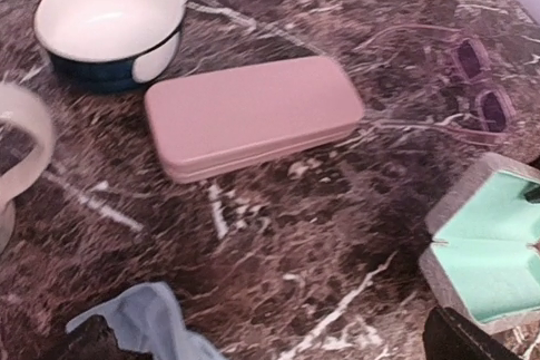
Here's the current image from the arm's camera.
1. What distance separates the case at (482, 266) from the camera?
Maybe 0.24 m.
2. What distance separates the light-blue cloth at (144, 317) from the camera?
Maybe 0.19 m.
3. can u tell if the case at (482, 266) is left or right of gripper
Should be right.
4. In this wrist-cam shot, is the light-blue cloth right of the fingers?
no
